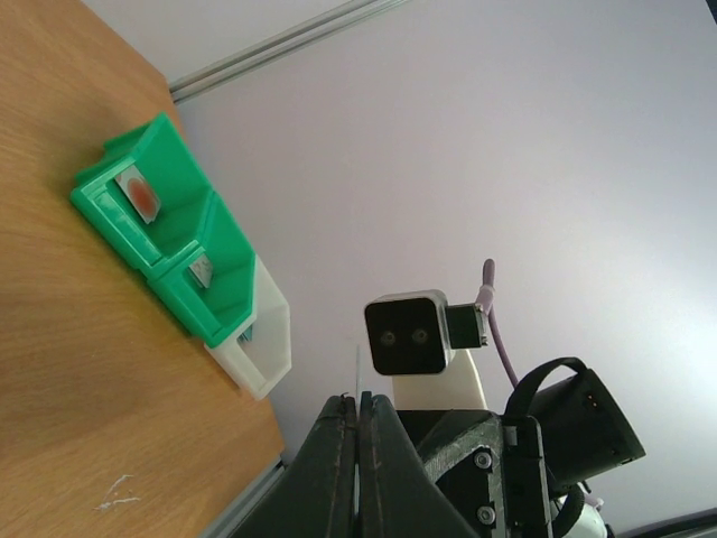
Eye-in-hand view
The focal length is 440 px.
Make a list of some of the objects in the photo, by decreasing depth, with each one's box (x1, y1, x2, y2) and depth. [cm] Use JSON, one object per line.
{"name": "white plastic bin", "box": [205, 258, 291, 399], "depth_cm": 65.4}
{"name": "green plastic bin", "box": [71, 113, 255, 346], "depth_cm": 52.8}

